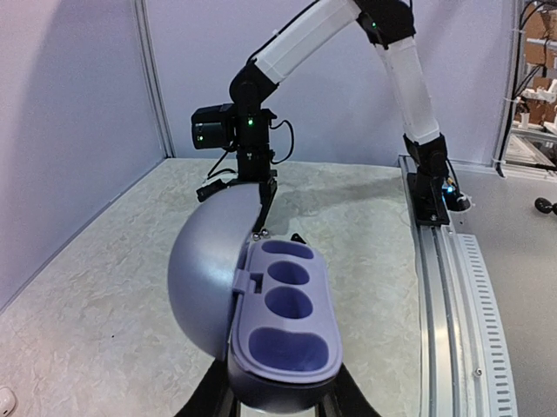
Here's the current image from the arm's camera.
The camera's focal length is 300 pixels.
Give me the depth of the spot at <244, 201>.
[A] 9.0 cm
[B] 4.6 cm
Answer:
A
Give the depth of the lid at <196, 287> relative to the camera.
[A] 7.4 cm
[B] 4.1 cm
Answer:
A
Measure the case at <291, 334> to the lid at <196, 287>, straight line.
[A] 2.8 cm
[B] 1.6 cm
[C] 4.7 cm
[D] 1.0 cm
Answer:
A
